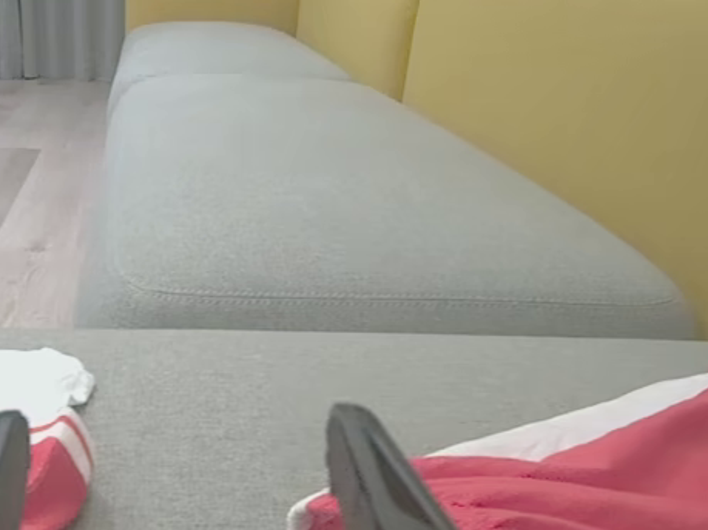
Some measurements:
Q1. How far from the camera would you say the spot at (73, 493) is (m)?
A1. Maybe 0.266 m.

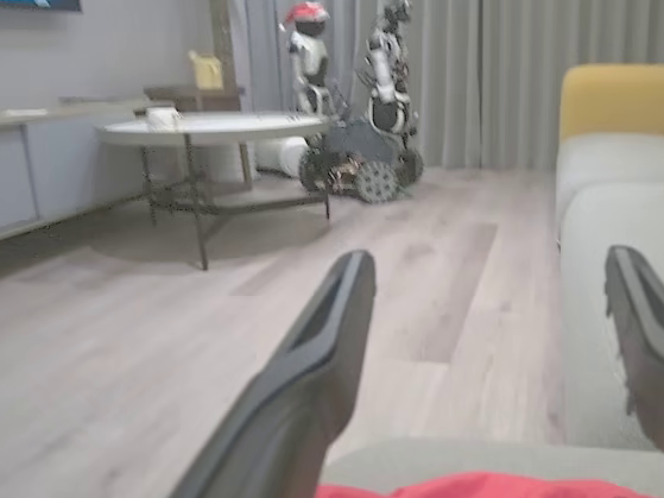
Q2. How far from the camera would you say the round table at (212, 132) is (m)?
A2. Maybe 1.983 m.

